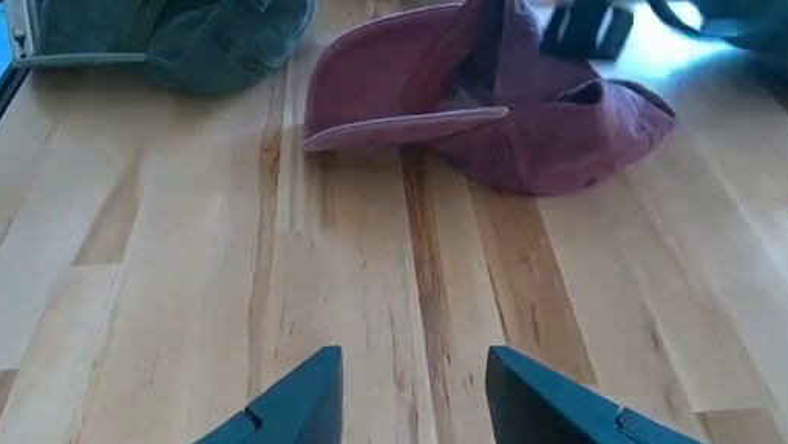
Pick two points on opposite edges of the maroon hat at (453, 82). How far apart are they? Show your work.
Real size ≈ 26.3 cm
Edges: (319, 57), (673, 125)
Size in pixels = √((673 - 319)² + (125 - 57)²) = 360 px
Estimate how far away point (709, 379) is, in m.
0.260
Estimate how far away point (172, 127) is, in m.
0.395
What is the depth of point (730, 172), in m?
0.356
